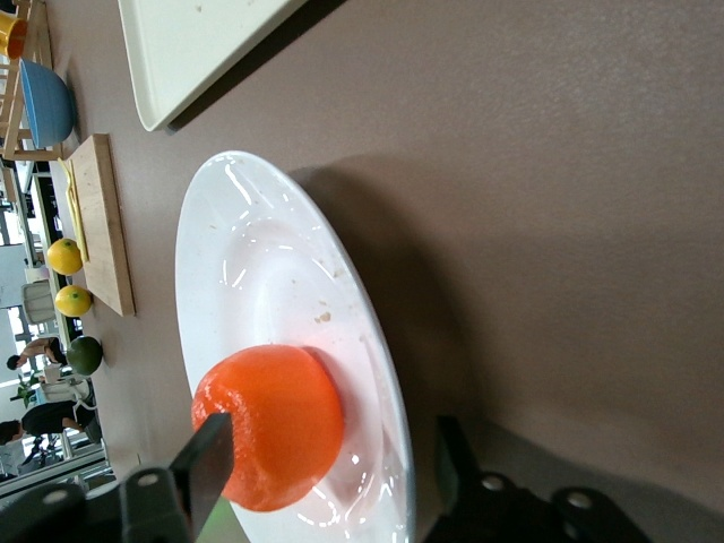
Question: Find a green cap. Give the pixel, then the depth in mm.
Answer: I can't spot any green cap.

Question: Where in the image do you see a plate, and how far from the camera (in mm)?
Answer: x=260, y=260, 247 millimeters

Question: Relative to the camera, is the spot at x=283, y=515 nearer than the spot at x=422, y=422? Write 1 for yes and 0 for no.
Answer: 0

